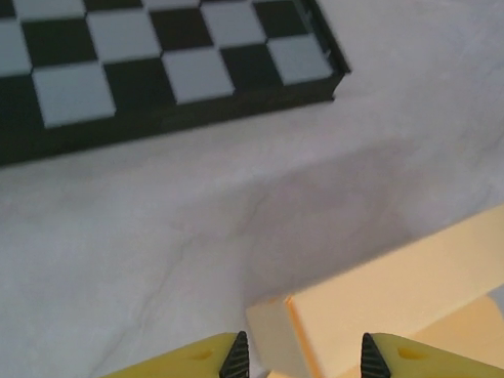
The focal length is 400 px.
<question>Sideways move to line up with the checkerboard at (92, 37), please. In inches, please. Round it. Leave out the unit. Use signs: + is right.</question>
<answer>-6</answer>
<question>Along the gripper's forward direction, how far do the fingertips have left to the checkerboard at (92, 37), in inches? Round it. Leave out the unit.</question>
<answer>9</answer>
